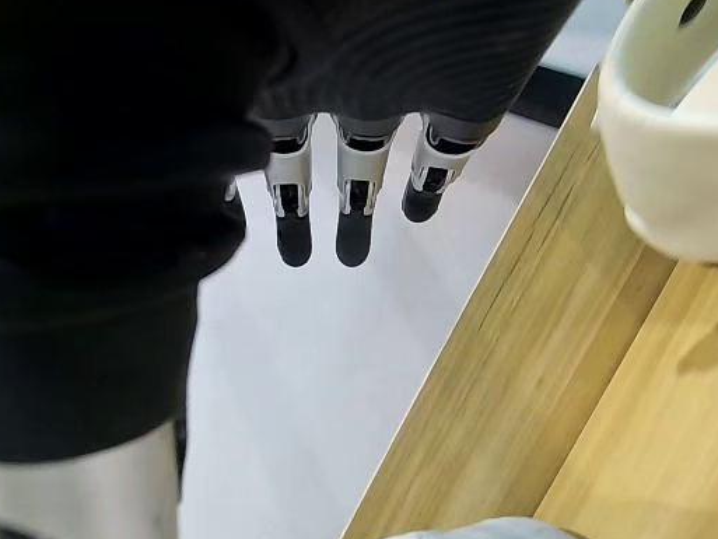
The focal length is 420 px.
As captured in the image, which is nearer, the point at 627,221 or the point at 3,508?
the point at 3,508

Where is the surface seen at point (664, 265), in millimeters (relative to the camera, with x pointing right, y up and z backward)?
(110, 1, -160)

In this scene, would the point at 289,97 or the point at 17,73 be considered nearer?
the point at 17,73

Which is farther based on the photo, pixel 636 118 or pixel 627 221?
pixel 627 221

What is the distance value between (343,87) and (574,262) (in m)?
0.140

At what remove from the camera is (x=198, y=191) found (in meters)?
0.053

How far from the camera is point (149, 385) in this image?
0.194 ft

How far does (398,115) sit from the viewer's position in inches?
3.29

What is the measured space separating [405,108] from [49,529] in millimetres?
87

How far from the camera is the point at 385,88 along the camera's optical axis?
0.068m

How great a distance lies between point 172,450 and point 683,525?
118 millimetres

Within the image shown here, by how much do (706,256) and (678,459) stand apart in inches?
2.38

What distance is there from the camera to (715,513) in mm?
99

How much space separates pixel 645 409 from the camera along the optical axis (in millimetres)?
117

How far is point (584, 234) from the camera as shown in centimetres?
17.2

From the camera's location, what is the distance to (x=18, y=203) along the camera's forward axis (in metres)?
0.042

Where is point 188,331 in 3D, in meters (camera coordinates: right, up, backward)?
(-0.027, -0.010, -0.064)

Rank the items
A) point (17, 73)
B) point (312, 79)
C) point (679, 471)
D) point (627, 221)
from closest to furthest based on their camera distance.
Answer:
point (17, 73), point (312, 79), point (679, 471), point (627, 221)

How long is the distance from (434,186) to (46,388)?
118mm

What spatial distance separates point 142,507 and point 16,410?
27 millimetres

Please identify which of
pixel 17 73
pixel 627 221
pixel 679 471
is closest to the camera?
pixel 17 73

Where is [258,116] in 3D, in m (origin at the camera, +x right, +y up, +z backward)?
(-0.017, 0.026, -0.070)

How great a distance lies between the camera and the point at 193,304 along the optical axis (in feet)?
0.207
